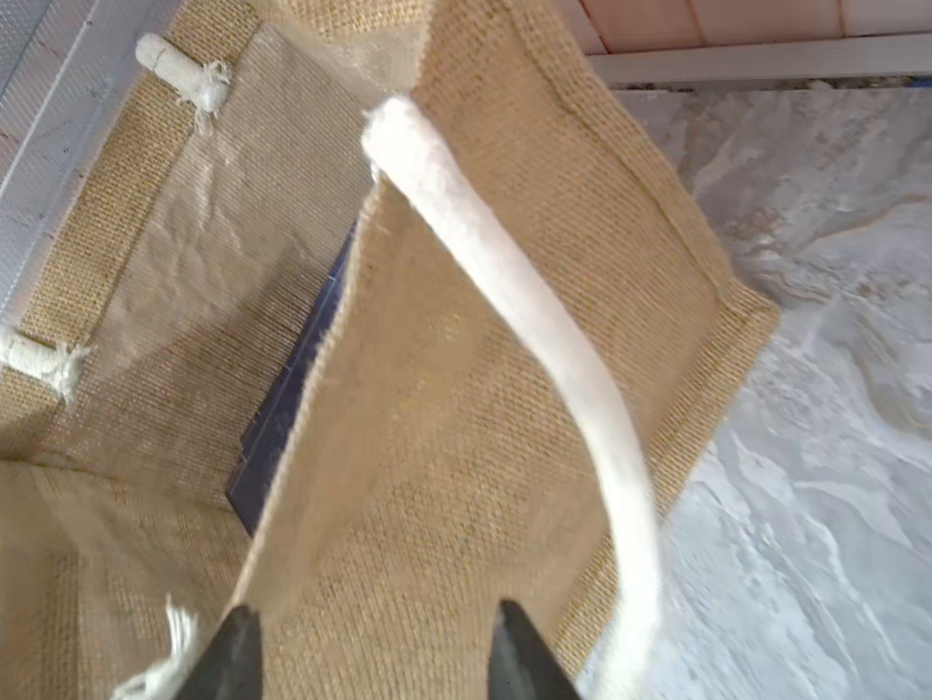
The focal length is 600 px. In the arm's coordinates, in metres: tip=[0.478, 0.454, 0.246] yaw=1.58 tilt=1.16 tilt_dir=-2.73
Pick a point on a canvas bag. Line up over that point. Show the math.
Canvas bag: at (434, 509)
Going straight down, the gripper lands at: (761, 675)
Error right in the picture ≈ -0.052 m
Error up in the picture ≈ 0.042 m
Picture right, in the arm's axes = (cos(yaw), sin(yaw)) = (cos(1.58), sin(1.58)) = (-0.009, 1.000)
Picture up, in the arm's axes = (-sin(yaw), cos(yaw)) = (-1.000, -0.009)
Move = error right * picture right + error up * picture up = -0.052 * (-0.009, 1.000) + 0.042 * (-1.000, -0.009) = (-0.042, -0.052) m
Target = tip + move = (0.478, 0.454) + (-0.042, -0.052) = (0.436, 0.402) m
Distance to move = sqrt((-0.042)^2 + (-0.052)^2) = 0.067 m
Lined up to begin with (within 0.02 m)? 0.067 >= 0.02, so no
